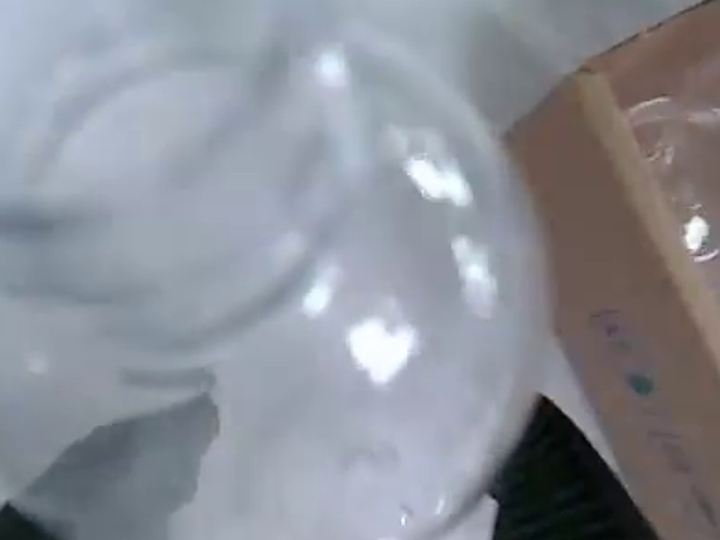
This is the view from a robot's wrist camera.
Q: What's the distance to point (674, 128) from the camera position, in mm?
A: 188 millimeters
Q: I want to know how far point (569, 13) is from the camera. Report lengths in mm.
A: 196 millimeters
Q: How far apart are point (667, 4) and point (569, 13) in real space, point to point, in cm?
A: 2.3 centimeters
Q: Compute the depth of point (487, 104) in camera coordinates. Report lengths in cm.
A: 18.6 centimeters
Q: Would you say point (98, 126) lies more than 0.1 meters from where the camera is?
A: yes
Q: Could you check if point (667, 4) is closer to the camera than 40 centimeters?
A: yes
